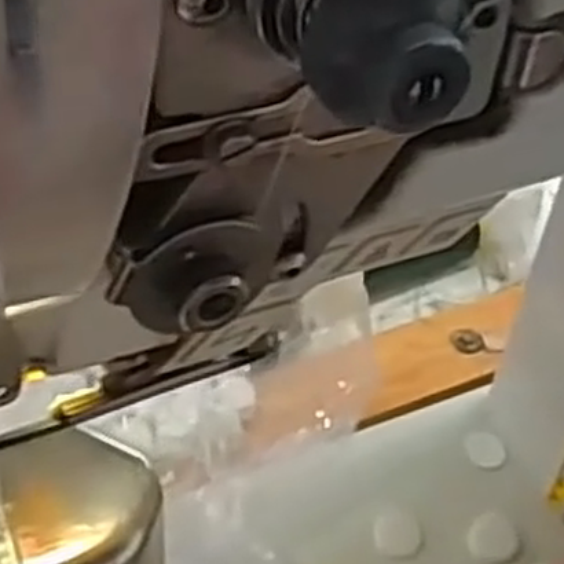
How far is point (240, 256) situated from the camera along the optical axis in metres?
0.181

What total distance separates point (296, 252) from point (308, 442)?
0.338m

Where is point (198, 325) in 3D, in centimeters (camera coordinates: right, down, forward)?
(-1.4, 0.7, 18.0)

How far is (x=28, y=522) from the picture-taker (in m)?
0.293

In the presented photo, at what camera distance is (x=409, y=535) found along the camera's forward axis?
498 millimetres

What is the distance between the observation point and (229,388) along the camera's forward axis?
0.530m

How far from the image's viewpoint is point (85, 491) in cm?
30.2

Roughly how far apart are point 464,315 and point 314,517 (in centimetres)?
16.4

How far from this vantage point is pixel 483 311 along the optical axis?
0.605m

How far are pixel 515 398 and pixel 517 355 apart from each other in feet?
0.077

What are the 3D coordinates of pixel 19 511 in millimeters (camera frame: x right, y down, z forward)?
(-71, 62, 295)

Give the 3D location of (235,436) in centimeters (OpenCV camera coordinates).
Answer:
(-2.2, 7.3, 51.5)

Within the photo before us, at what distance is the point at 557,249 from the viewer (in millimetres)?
447

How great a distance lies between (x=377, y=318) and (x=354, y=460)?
0.134 meters

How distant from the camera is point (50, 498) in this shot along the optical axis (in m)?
0.299

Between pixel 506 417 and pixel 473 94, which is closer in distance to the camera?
pixel 473 94

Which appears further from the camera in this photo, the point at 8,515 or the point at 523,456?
the point at 523,456

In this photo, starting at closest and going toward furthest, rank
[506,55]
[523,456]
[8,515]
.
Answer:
1. [506,55]
2. [8,515]
3. [523,456]

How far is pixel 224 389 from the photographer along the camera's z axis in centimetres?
52.9

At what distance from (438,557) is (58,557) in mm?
244

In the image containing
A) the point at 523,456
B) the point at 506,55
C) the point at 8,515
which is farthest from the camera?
the point at 523,456

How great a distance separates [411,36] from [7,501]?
0.208m
